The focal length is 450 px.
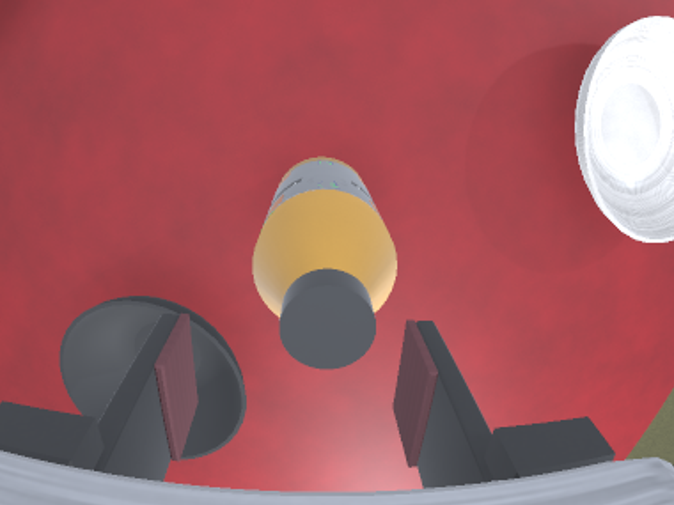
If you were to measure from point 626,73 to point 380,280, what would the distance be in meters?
0.253

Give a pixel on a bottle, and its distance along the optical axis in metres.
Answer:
(325, 241), 0.156 metres

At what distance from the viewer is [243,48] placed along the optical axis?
0.250 metres

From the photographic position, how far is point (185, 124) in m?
0.265

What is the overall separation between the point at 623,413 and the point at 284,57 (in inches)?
17.50

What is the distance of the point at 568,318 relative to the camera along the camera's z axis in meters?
0.327

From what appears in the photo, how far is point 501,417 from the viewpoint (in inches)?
14.14

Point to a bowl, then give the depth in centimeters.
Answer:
(119, 341), 30.9 centimeters

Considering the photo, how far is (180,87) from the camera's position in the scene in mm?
256

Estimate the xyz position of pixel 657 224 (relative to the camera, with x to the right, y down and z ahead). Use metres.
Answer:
(0.232, -0.020, 0.268)

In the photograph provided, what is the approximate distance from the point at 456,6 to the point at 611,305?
0.262 metres

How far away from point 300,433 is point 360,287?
258 mm

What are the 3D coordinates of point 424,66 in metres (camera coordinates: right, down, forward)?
(0.056, -0.115, 0.259)

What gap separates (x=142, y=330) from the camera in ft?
1.016

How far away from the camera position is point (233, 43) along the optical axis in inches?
9.79

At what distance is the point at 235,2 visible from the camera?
240mm
